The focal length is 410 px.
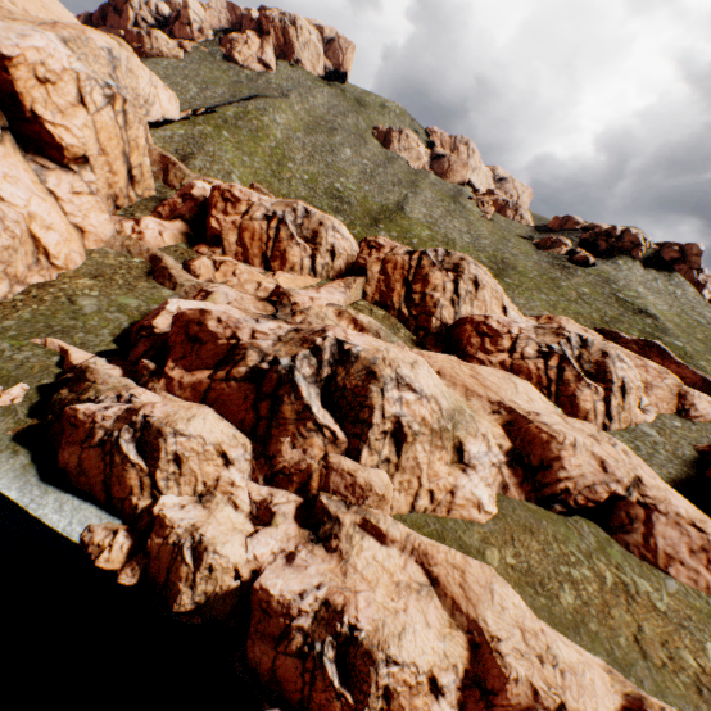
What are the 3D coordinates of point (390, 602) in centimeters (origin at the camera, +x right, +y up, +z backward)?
(127, -914, -1551)

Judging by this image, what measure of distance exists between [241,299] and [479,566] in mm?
26104

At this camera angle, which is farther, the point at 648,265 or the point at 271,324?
the point at 648,265

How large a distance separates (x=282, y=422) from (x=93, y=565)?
9412 mm

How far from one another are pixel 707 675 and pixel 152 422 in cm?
2763

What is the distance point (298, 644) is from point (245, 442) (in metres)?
9.00

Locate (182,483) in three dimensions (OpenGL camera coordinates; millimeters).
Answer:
(-7901, -5780, -18527)

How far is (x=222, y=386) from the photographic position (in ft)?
70.3

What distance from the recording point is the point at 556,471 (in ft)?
83.2

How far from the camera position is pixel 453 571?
1781cm

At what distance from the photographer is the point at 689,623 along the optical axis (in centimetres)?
2167

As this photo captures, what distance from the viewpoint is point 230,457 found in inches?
779

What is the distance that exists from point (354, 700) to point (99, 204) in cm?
4263

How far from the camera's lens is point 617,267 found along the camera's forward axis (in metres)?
75.5

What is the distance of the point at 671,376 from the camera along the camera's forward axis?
43144 millimetres

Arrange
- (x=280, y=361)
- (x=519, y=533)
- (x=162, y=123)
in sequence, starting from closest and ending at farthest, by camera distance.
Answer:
(x=280, y=361)
(x=519, y=533)
(x=162, y=123)

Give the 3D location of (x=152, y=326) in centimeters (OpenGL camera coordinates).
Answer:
(-1351, 196, -2662)

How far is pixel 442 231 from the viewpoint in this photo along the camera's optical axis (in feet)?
233

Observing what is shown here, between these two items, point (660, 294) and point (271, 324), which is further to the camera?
point (660, 294)

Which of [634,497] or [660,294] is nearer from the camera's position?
[634,497]

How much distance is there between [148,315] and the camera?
2907 centimetres

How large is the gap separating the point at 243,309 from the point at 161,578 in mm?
21705

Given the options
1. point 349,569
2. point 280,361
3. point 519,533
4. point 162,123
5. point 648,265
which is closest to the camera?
point 349,569
